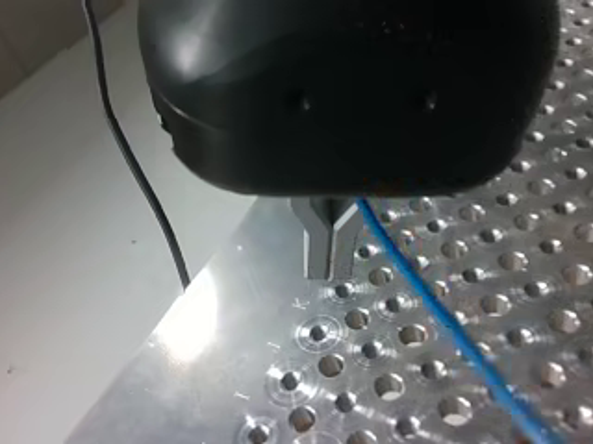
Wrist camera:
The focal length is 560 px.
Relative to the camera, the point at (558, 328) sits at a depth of 172 millimetres.
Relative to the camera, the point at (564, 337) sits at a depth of 169 millimetres.
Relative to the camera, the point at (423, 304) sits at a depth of 190 millimetres.
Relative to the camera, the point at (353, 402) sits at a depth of 171 millimetres.
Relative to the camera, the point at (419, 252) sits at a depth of 207 millimetres.
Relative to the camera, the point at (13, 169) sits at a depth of 1799 millimetres.
